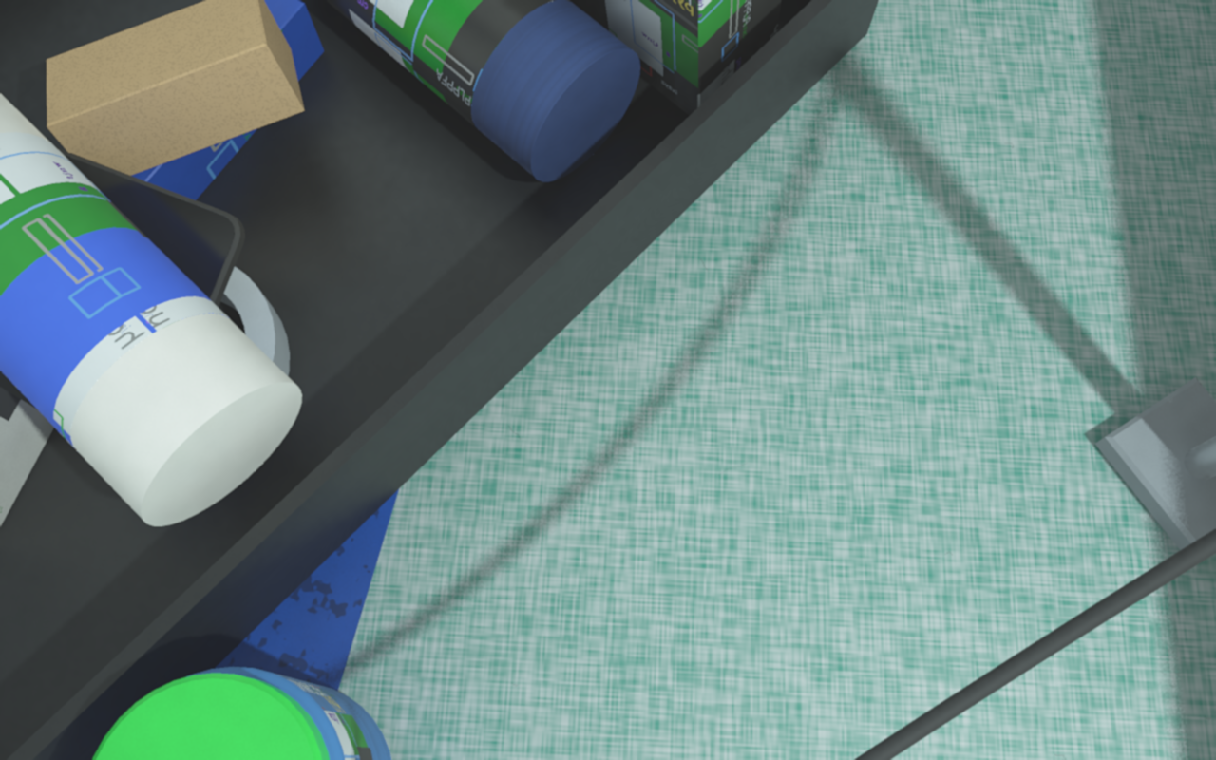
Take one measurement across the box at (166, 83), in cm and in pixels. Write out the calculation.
True size ≈ 6.2 cm
Endpoints: (144, 23), (192, 152)
Apparent size = √((192 − 144)² + (152 − 23)²) = 138 px
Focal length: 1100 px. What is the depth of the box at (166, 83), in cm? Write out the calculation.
Distance = focal length × true size / apparent size = 1100 × 6.2 / 138 = 49.4 cm
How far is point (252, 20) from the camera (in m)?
0.493
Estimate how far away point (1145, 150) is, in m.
0.569
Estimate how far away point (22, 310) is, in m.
0.403
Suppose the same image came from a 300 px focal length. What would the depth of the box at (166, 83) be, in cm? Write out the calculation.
Distance = focal length × true size / apparent size = 300 × 6.2 / 138 = 13.5 cm
